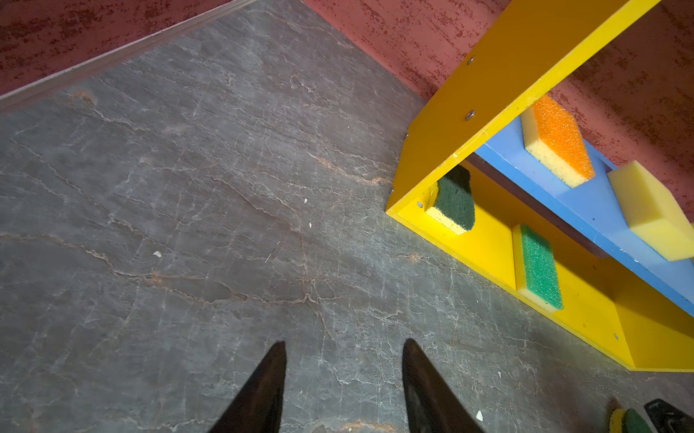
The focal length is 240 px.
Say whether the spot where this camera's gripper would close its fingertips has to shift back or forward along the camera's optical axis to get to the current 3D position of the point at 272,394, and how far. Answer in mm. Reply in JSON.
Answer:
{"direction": "back", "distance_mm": 18}

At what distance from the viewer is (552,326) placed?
1.254 feet

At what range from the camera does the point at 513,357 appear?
1.051 feet

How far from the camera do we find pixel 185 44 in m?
0.306

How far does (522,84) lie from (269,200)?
0.245m

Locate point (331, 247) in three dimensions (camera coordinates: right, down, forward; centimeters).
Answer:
(-1.4, 3.4, 27.4)

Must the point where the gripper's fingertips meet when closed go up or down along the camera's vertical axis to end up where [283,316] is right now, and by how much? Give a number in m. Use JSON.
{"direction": "down", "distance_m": 0.036}

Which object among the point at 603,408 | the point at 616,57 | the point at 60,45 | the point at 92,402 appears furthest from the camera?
the point at 616,57

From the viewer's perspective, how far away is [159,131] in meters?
0.246

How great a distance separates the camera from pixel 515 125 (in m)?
0.270

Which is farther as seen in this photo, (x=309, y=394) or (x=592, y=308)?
(x=592, y=308)

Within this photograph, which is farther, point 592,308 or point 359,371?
point 592,308

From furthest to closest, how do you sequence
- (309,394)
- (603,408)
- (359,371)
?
(603,408) → (359,371) → (309,394)

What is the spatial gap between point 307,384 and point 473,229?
31.0 centimetres

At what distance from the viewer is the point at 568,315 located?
0.392 meters

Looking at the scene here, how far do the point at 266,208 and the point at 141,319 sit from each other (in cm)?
13.0

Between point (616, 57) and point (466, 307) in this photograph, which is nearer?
point (466, 307)

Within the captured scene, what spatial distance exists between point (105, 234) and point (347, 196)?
231 millimetres

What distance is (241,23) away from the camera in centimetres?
36.9

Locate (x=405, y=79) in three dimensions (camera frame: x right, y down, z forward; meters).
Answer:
(0.130, -0.270, 0.521)

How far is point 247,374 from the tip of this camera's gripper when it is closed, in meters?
0.142

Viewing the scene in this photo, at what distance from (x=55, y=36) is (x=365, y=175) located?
1.201ft

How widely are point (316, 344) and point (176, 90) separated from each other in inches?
11.64

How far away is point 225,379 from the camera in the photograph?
186mm

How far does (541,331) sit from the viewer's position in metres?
0.366

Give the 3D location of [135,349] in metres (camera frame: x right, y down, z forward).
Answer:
(-0.148, 0.089, 0.172)

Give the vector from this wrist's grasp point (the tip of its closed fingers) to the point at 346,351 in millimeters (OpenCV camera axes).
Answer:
(3, 71, 139)
